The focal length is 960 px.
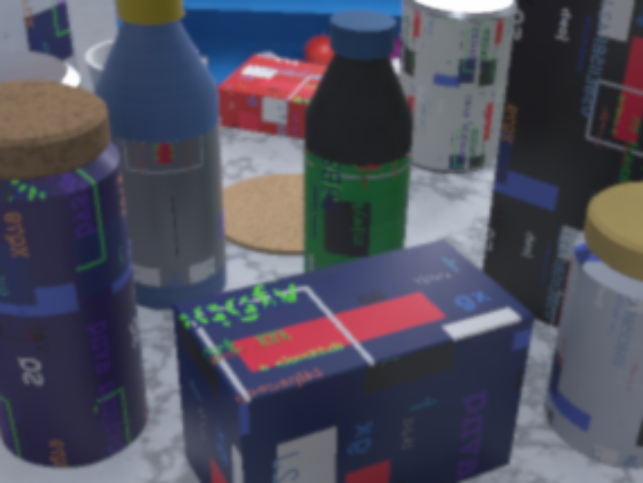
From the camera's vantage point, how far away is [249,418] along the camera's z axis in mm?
324

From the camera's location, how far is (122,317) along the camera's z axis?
381 mm

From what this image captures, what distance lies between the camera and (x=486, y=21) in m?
0.605

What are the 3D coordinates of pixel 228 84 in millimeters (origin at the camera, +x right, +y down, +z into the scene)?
(-65, -111, 708)

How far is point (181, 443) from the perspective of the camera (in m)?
0.418

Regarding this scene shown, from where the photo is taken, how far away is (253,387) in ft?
1.070

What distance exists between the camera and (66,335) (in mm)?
365

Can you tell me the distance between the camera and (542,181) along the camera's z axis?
47.1cm

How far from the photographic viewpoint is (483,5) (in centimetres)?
61.5

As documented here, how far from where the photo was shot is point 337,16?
453 mm
